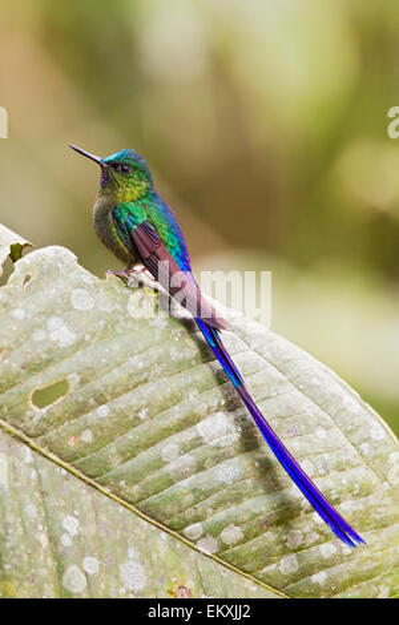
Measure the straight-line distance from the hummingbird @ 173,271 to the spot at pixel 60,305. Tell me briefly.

They're about 67mm apart.

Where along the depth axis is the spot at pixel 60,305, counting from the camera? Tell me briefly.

The spot at pixel 60,305 sits about 385mm away.

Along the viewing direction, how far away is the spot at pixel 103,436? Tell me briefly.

The spot at pixel 103,436 sits about 375mm away.

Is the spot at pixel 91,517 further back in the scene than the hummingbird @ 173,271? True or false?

False.

